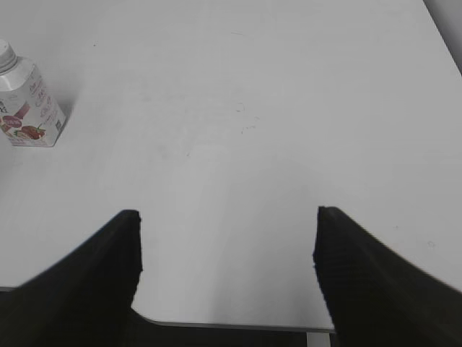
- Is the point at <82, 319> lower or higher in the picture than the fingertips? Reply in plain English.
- The point at <82, 319> is lower in the picture.
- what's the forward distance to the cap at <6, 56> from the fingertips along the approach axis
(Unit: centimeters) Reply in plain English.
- Along where the gripper points, the separation between its tips and the cap at <6, 56> is 28.1 centimeters.
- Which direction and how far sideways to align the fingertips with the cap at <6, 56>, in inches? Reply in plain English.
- The side-to-side move that centers the gripper on the cap at <6, 56> is 8.7 inches to the left.
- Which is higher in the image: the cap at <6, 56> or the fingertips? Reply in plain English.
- The cap at <6, 56> is higher in the image.
